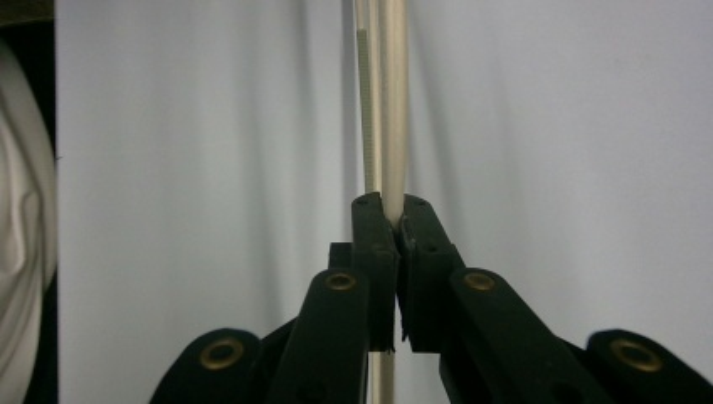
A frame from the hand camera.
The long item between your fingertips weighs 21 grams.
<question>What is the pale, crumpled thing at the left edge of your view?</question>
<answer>It looks like a piece of folded white fabric.</answer>
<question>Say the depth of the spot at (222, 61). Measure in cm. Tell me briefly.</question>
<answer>Roughly 22.5 centimeters from the viewpoint.</answer>
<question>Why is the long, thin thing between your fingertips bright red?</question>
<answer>It isn't red; the long, thin thing between my fingertips is a pale cream colour.</answer>
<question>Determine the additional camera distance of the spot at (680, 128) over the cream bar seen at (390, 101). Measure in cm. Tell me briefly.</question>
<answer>It's 12.2 centimeters deeper.</answer>
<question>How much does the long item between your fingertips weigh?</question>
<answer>21 grams</answer>
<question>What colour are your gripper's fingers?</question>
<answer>My gripper's fingers are black.</answer>
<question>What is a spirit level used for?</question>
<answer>A spirit level is used to check whether a surface is perfectly horizontal or vertical.</answer>
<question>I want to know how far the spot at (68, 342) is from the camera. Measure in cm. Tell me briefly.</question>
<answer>Estimated at 19.6 centimeters.</answer>
